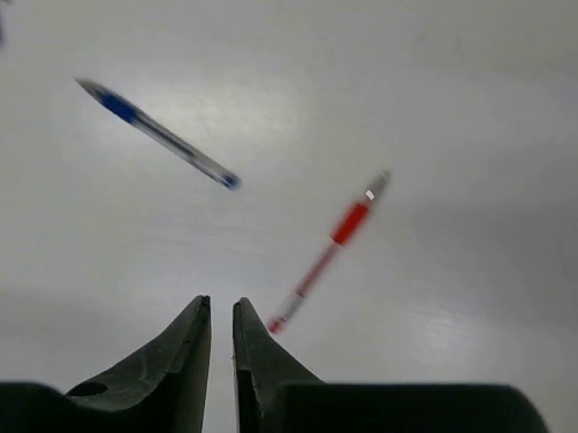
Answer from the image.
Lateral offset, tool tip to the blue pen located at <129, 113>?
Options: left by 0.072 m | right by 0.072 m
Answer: left by 0.072 m
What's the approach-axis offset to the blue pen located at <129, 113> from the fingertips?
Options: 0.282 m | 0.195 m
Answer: 0.195 m
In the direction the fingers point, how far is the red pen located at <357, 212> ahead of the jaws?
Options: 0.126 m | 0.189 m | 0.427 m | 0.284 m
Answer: 0.126 m
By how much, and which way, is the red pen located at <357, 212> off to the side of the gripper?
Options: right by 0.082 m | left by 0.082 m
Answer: right by 0.082 m
